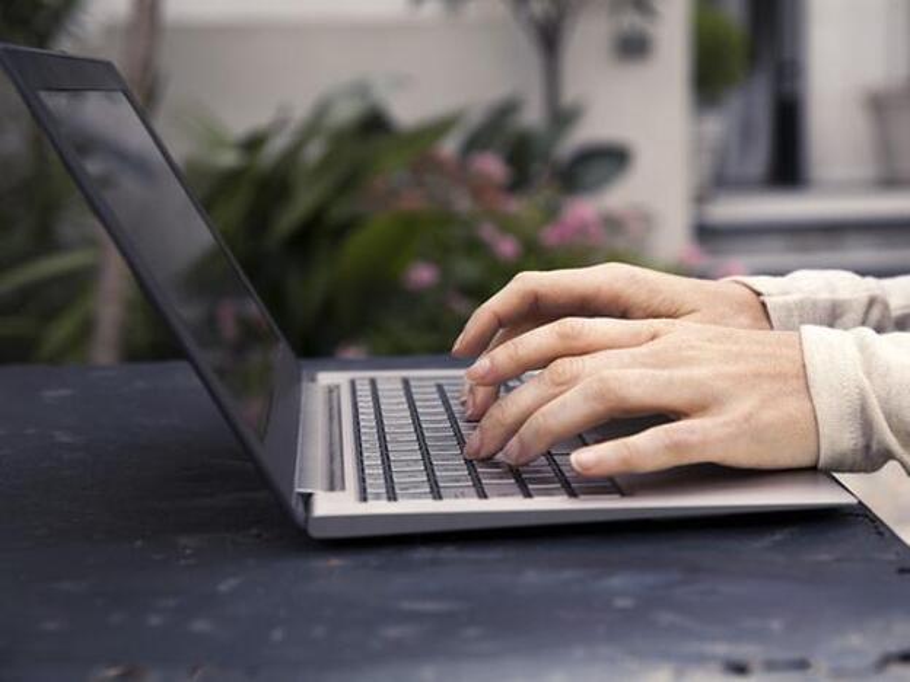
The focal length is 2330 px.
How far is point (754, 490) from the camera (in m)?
0.846
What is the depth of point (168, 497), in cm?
89.5
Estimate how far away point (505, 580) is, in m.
0.784
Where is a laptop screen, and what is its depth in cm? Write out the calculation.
Pixel: (172, 242)
Edge pixels: (76, 91), (266, 420)
Apparent span = √((266 − 76)² + (420 − 91)²) = 380 px
Physical span ≈ 16.6 cm
Depth = focal length × physical span ÷ apparent span = 2330 × 16.6 ÷ 380 = 101.8 cm
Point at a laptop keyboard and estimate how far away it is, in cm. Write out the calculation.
Pixel: (433, 449)
Edge pixels: (355, 423), (620, 493)
Apparent span = √((620 − 355)² + (493 − 423)²) = 274 px
Physical span ≈ 10.8 cm
Depth = focal length × physical span ÷ apparent span = 2330 × 10.8 ÷ 274 = 91.8 cm
